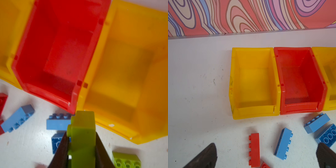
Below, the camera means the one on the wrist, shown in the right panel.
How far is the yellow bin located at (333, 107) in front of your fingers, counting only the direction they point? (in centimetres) about 17.8 cm
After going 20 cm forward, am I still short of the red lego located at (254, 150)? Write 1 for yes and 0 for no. 0
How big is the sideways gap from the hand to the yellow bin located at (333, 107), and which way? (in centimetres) 19.2 cm to the right
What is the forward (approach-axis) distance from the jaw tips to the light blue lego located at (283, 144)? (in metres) about 0.103 m
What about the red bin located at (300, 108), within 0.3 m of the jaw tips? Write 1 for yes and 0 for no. 1
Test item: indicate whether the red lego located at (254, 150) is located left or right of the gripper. left
